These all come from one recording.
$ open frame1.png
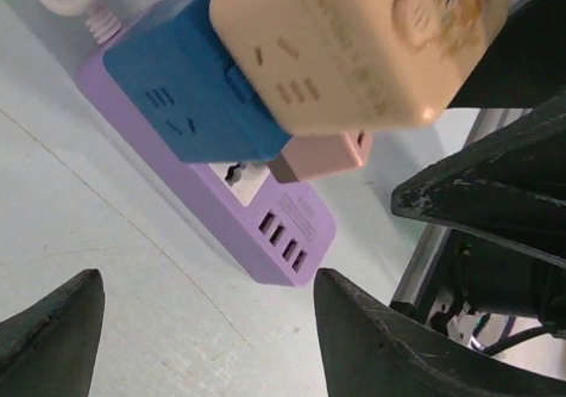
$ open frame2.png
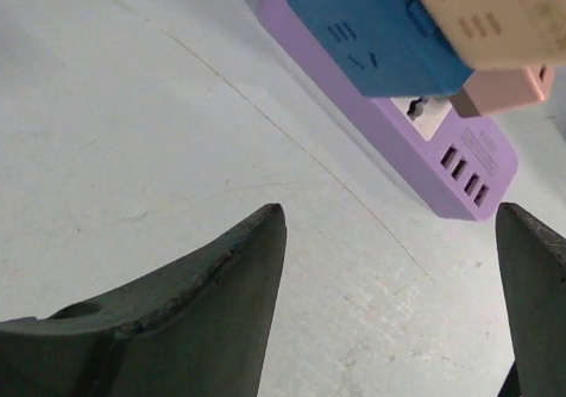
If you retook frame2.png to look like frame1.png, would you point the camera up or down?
Up
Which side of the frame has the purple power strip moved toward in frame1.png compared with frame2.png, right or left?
Left
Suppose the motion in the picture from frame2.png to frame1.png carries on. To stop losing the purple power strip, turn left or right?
Left
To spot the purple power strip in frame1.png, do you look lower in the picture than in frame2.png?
Yes
